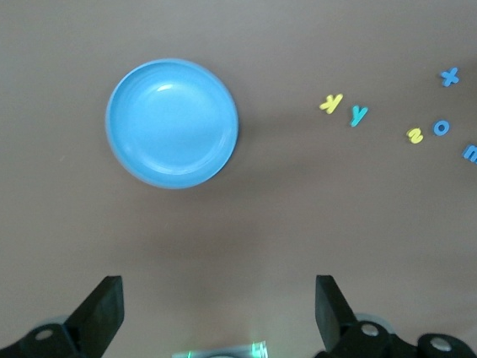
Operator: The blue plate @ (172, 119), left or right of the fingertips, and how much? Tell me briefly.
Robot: Just about 97 millimetres to the left.
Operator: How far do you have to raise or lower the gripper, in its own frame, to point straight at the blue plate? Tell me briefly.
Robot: 93 millimetres up relative to the gripper axis.
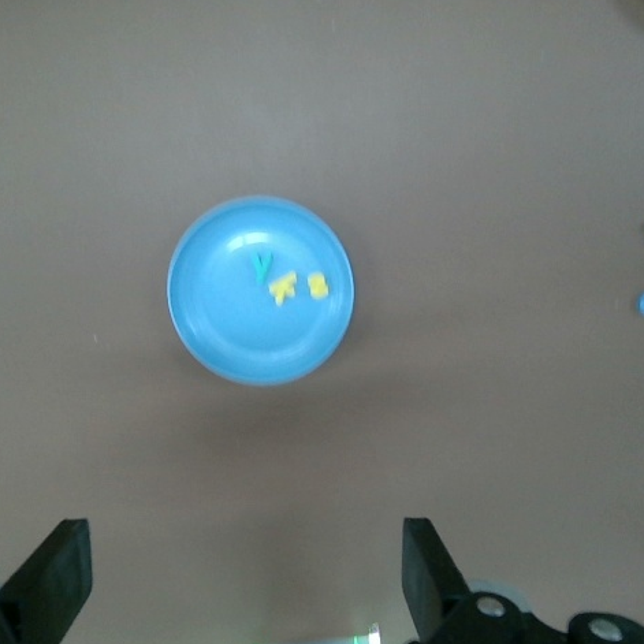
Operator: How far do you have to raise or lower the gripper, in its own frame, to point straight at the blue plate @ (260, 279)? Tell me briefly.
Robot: 80 millimetres up relative to the gripper axis.
